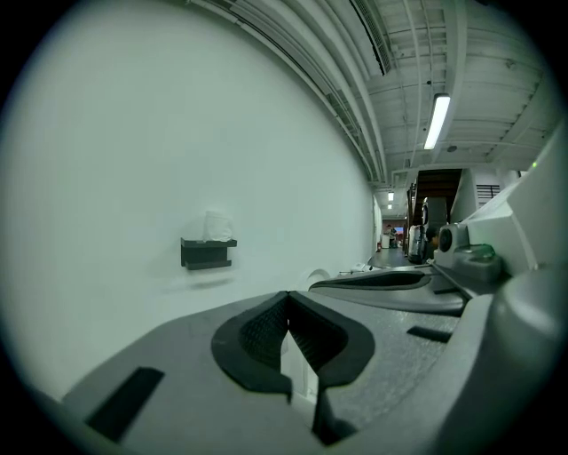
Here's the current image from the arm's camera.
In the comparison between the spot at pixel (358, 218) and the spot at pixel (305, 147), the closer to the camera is the spot at pixel (305, 147).
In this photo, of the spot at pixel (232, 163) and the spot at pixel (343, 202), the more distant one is the spot at pixel (343, 202).
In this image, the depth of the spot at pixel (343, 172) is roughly 63.5 inches.
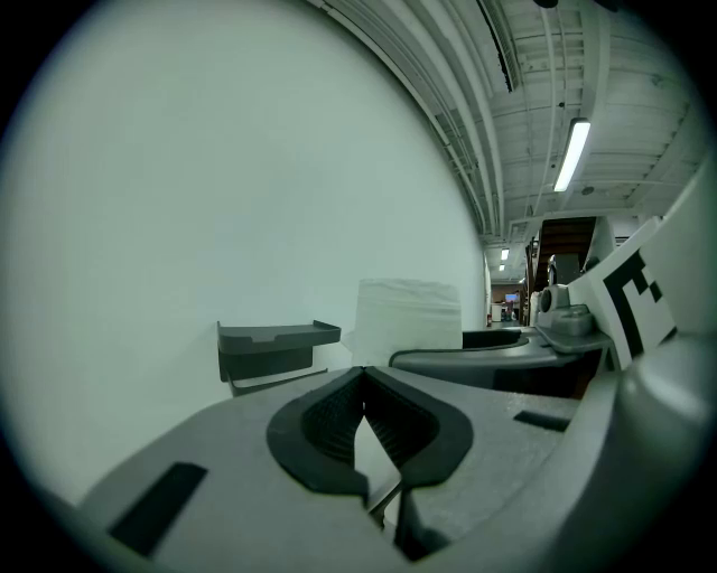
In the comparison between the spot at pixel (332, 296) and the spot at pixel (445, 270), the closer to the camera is the spot at pixel (332, 296).
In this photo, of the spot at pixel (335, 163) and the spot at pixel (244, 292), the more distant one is the spot at pixel (335, 163).
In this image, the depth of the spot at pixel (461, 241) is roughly 58.8 inches.
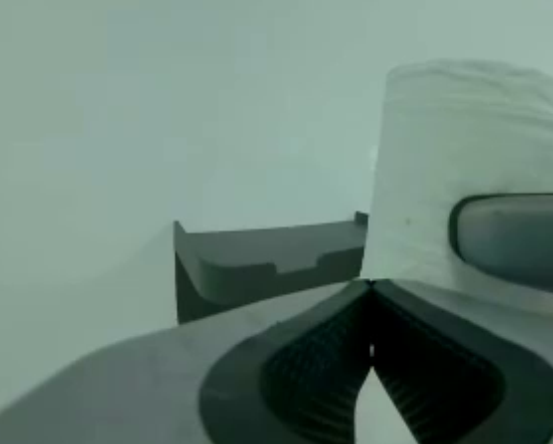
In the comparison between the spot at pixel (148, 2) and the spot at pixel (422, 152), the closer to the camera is the spot at pixel (422, 152).
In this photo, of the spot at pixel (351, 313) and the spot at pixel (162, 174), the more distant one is the spot at pixel (162, 174).
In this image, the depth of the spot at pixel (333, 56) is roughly 10.2 inches.
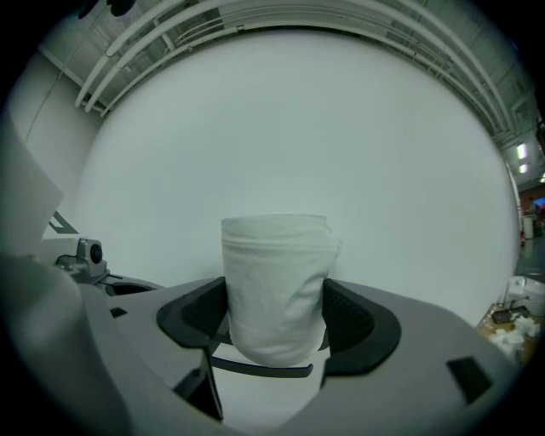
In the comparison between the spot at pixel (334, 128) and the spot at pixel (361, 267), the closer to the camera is the spot at pixel (361, 267).
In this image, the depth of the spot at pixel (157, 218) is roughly 9.3 inches.
